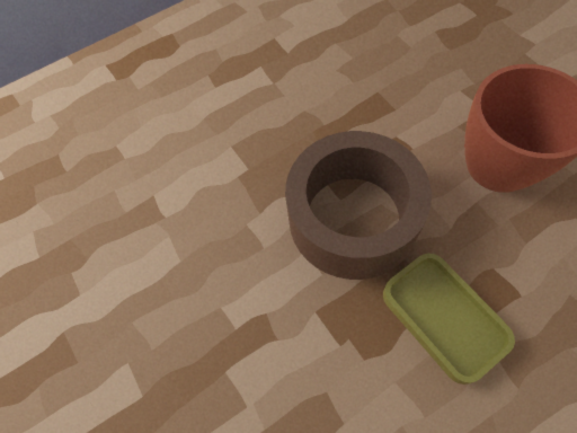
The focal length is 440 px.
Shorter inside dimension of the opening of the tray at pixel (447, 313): 5 cm
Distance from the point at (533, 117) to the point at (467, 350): 20 cm
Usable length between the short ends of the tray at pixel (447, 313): 8 cm
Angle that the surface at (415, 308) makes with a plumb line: 90 deg
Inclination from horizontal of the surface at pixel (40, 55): 90 deg
